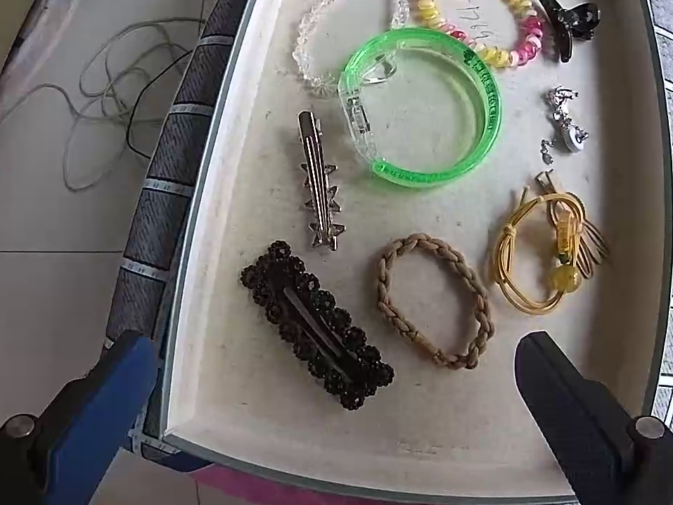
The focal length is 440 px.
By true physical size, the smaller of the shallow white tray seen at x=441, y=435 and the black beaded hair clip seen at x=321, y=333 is the black beaded hair clip.
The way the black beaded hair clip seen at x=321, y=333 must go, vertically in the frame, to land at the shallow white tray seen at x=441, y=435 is down.
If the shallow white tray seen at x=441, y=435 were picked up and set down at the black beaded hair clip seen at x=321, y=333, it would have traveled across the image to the left.
